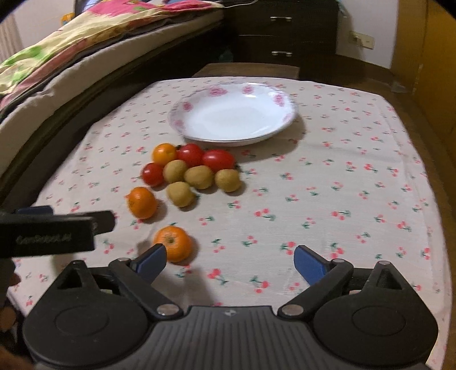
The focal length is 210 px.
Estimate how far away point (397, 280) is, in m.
0.063
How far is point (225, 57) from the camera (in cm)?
91.0
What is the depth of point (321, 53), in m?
0.807
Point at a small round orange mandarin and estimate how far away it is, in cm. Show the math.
Pixel: (174, 242)
Opposite edges: (160, 229), (187, 258)
Apparent size = sqrt((187 - 160)^2 + (258 - 229)^2) = 40 px
True size ≈ 3.6 cm
Distance = focal length * true size / apparent size = 210 * 3.6 / 40 = 18.9 cm
